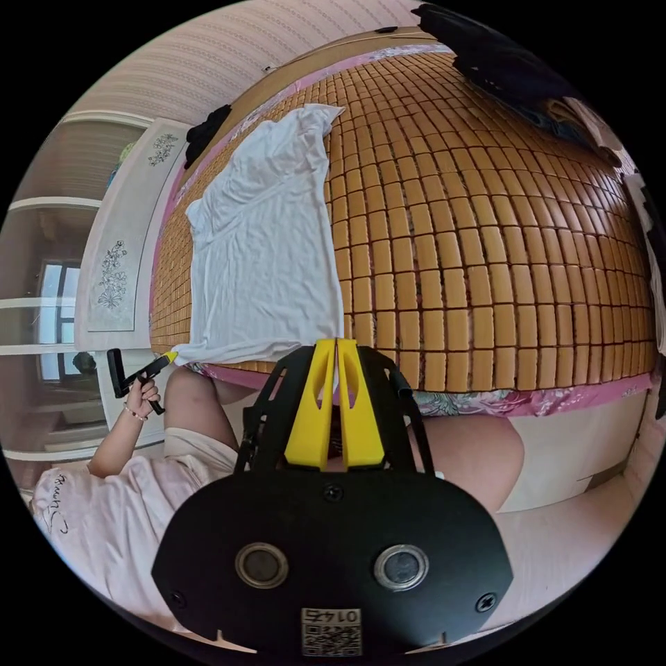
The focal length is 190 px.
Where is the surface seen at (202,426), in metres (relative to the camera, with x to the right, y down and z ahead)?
(-0.293, 0.187, 0.346)

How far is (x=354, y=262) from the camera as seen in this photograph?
18.6cm

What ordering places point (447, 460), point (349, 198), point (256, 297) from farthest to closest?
point (256, 297)
point (349, 198)
point (447, 460)

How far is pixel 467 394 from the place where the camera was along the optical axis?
14.6 cm

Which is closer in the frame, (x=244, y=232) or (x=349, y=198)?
(x=349, y=198)

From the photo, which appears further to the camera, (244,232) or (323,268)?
(244,232)

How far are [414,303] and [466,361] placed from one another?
67mm

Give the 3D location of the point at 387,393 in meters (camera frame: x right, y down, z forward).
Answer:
(0.022, 0.022, 0.080)

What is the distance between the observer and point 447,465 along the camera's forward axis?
12.8cm

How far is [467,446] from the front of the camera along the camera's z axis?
0.133m

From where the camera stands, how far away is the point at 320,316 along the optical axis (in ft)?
0.665

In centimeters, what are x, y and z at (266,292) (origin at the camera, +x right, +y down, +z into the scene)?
(-9.0, -6.4, 24.3)

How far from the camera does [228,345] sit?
29.0 cm

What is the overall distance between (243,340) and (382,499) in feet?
0.907

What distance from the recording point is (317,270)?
0.666 ft

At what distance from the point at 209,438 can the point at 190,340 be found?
22.1 cm

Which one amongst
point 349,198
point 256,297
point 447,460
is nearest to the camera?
point 447,460

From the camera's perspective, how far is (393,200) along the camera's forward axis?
0.163 m

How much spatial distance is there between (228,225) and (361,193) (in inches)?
10.79

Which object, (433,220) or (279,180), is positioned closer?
(433,220)

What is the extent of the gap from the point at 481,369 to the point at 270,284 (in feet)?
0.819

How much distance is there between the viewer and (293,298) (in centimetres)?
22.0
